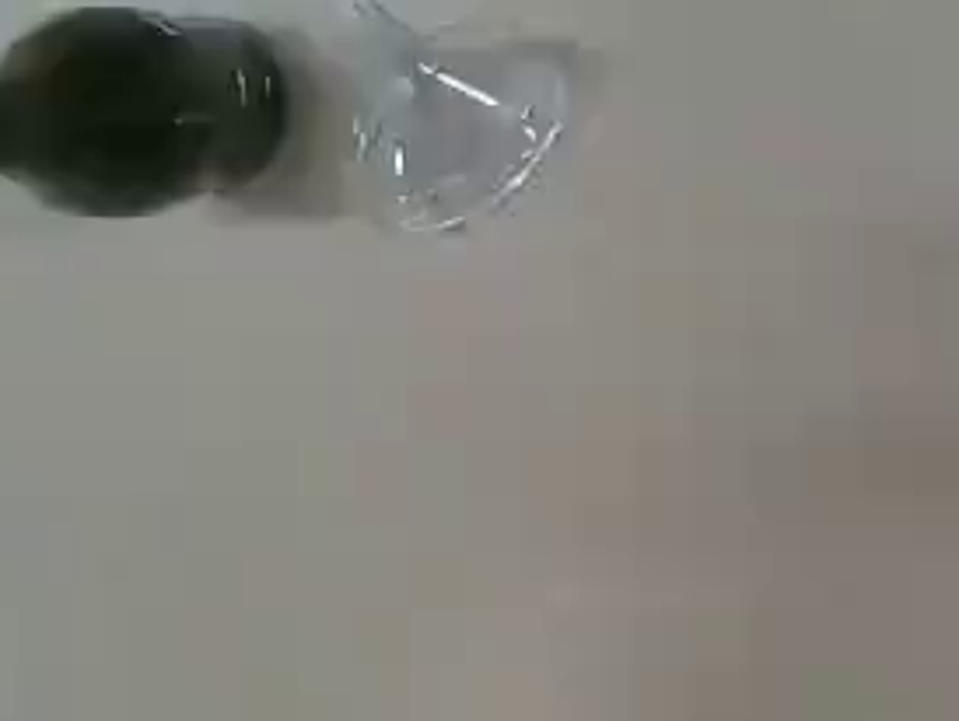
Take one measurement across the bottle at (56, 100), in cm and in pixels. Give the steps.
Real size ≈ 7.2 cm
Endpoints: (56, 19), (56, 204)
Size in pixels = 204 - 19 = 185 px
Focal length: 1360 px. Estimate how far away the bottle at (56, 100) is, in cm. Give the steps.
Distance from the camera = focal length * real size / size in pixels = 1360 * 7.2 / 185 = 52.9 cm
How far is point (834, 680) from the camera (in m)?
0.728
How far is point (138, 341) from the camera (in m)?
0.695
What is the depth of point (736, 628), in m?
0.722
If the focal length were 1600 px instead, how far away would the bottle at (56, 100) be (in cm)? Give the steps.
Distance from the camera = focal length * real size / size in pixels = 1600 * 7.2 / 185 = 62.3 cm
